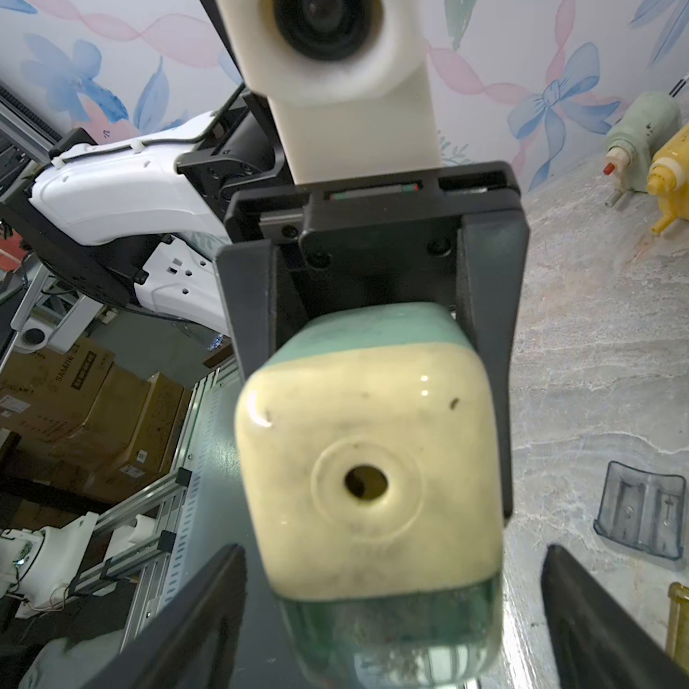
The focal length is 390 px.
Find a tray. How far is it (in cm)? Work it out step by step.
Position in the image: (642, 513)
Edges: (636, 549), (655, 474)
Size in the image = √((655 − 636)² + (549 − 474)²) = 77 px
Real size ≈ 6.0 cm
Depth = focal length × real size ÷ size in the image = 390 × 6.0 ÷ 77 = 30.4 cm
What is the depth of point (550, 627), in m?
0.089
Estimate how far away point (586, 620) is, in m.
0.072
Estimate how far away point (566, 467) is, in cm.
37.3
